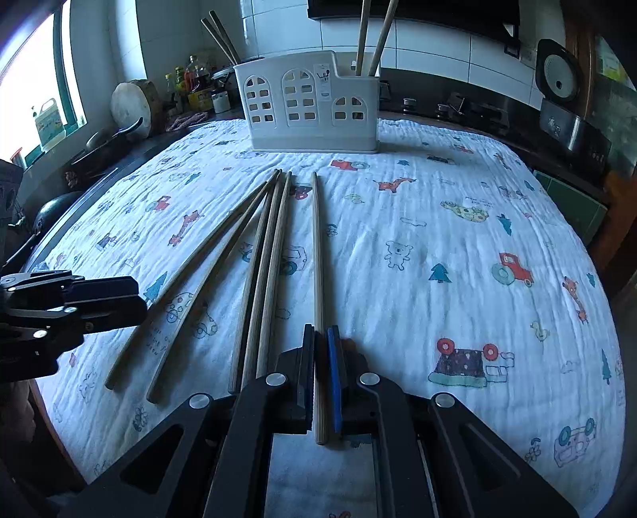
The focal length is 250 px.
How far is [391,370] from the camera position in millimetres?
115

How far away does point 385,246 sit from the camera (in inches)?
6.83

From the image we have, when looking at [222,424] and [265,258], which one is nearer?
[222,424]

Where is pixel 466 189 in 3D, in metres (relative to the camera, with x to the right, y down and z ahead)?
(0.168, -0.093, 0.229)

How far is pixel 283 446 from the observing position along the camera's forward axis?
93 mm

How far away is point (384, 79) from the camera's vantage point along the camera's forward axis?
31.25 inches

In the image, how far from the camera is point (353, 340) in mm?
129

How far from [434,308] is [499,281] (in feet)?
0.208

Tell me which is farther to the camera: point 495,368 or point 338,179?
point 338,179

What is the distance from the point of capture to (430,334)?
0.126 metres

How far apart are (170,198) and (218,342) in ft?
0.752

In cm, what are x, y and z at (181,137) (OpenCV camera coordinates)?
(-49.0, -48.3, 68.7)

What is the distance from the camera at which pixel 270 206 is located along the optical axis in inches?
8.37

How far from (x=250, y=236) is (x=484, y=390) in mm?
195

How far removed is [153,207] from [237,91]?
922 mm

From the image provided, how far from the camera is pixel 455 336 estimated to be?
0.123 meters

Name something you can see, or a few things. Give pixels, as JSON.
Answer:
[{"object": "rice cooker", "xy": [557, 84]}]

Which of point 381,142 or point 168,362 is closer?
point 168,362
